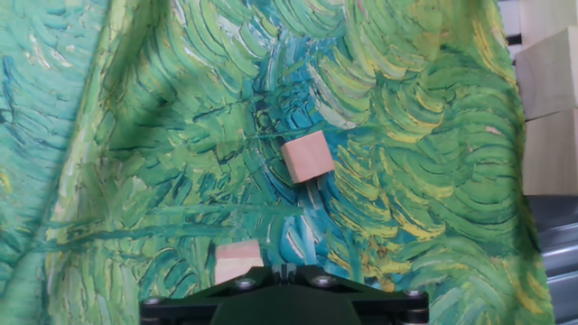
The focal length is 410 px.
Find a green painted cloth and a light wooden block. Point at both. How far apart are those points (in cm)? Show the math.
Green painted cloth: at (161, 91), depth ≈ 30.9 cm
Light wooden block: at (551, 162), depth ≈ 31.3 cm
Offset in the image plane ≈ 30.2 cm
Depth offset = 31.3 - 30.9 = 0.4 cm
Straight-line distance = √(offset in the image plane² + depth offset²) = √(30.2² + 0.4²) = 30.2 cm
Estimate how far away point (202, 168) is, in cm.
31.3
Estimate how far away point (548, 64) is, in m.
0.316
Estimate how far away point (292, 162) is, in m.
0.294
